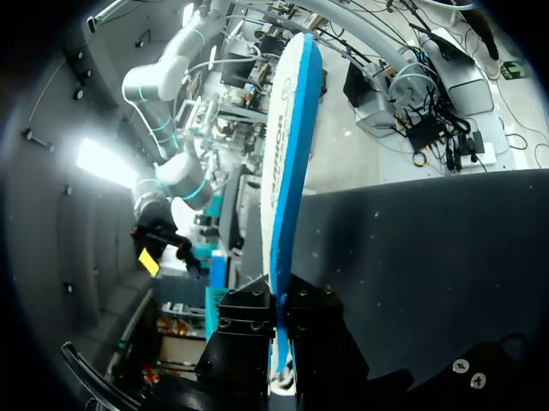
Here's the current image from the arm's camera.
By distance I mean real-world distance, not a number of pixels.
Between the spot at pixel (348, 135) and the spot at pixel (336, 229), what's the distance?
128cm
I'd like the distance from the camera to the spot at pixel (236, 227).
138cm
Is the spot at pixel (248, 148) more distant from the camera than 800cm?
no
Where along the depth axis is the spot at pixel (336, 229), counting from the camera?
27cm
